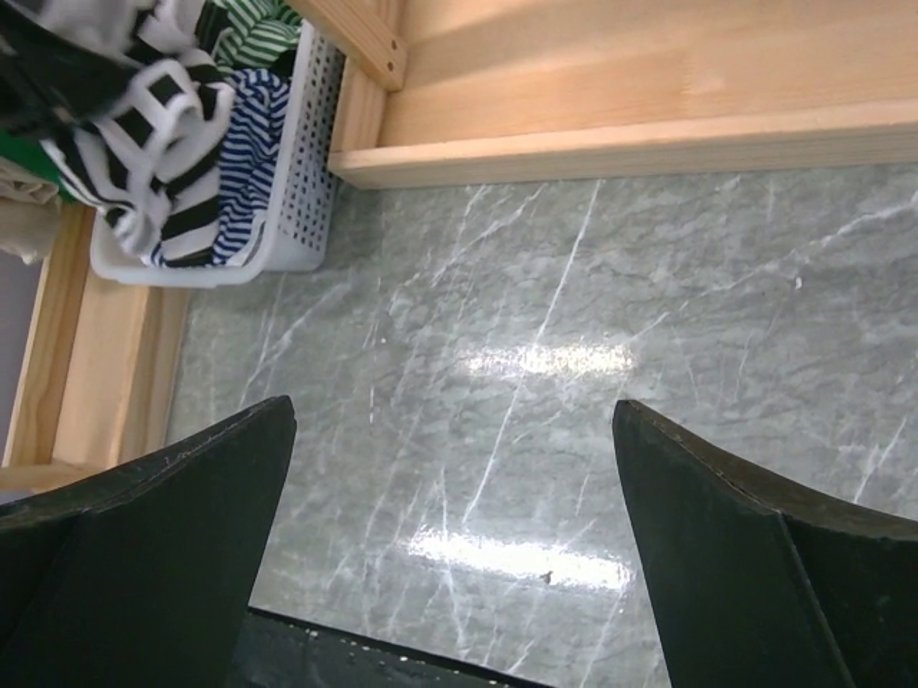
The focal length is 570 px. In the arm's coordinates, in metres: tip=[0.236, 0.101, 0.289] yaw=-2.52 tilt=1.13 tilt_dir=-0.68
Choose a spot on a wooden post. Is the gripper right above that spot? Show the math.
Wooden post: pixel (349, 22)
Going straight down, the gripper lands at: (661, 433)
Offset right in the picture: about -0.215 m
Offset up in the picture: about 0.341 m
Picture right, in the arm's axes = (cos(yaw), sin(yaw)) = (cos(-2.52), sin(-2.52)) = (-0.813, -0.582)
Picture up, in the arm's axes = (-sin(yaw), cos(yaw)) = (0.582, -0.813)
Move = offset right * picture right + offset up * picture up = -0.215 * (-0.813, -0.582) + 0.341 * (0.582, -0.813) = (0.373, -0.152) m
New position = tip + move = (0.236, 0.101) + (0.373, -0.152) = (0.609, -0.051) m
Distance to move = sqrt(0.373^2 + (-0.152)^2) = 0.403 m
Lined up (within 0.02 m)? 0.403 >= 0.02, so no
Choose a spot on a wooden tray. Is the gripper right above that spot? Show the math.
Wooden tray: pixel (524, 89)
Going straight down, the gripper lands at: (661, 433)
Offset right in the picture: about -0.093 m
Offset up in the picture: about 0.289 m
Picture right, in the arm's axes = (cos(yaw), sin(yaw)) = (cos(-2.52), sin(-2.52)) = (-0.813, -0.582)
Picture up, in the arm's axes = (-sin(yaw), cos(yaw)) = (0.582, -0.813)
Move = offset right * picture right + offset up * picture up = -0.093 * (-0.813, -0.582) + 0.289 * (0.582, -0.813) = (0.244, -0.181) m
New position = tip + move = (0.236, 0.101) + (0.244, -0.181) = (0.480, -0.080) m
Distance to move = sqrt(0.244^2 + (-0.181)^2) = 0.304 m
Lined up (within 0.02 m)? 0.304 >= 0.02, so no
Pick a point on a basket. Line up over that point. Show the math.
Basket: pixel (294, 235)
Going straight down, the gripper lands at: (661, 433)
Offset right in the picture: about -0.286 m
Offset up in the picture: about 0.171 m
Picture right, in the arm's axes = (cos(yaw), sin(yaw)) = (cos(-2.52), sin(-2.52)) = (-0.813, -0.582)
Picture up, in the arm's axes = (-sin(yaw), cos(yaw)) = (0.582, -0.813)
Move = offset right * picture right + offset up * picture up = -0.286 * (-0.813, -0.582) + 0.171 * (0.582, -0.813) = (0.332, 0.027) m
New position = tip + move = (0.236, 0.101) + (0.332, 0.027) = (0.568, 0.128) m
Distance to move = sqrt(0.332^2 + 0.027^2) = 0.333 m
Lined up before the move (within 0.02 m)? 0.333 >= 0.02, so no
